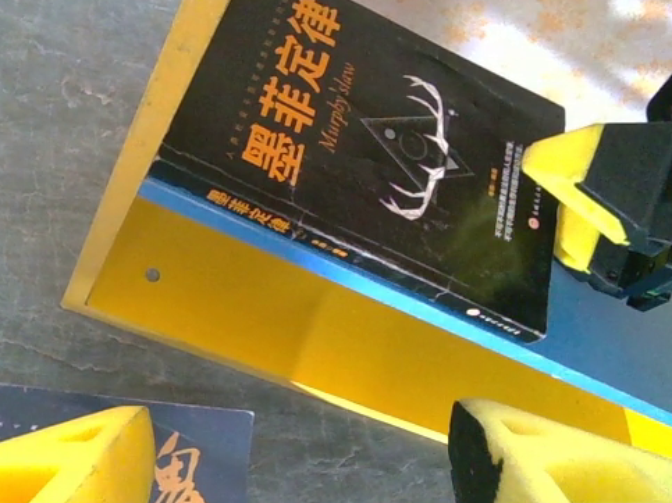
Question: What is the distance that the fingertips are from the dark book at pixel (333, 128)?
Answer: 185 mm

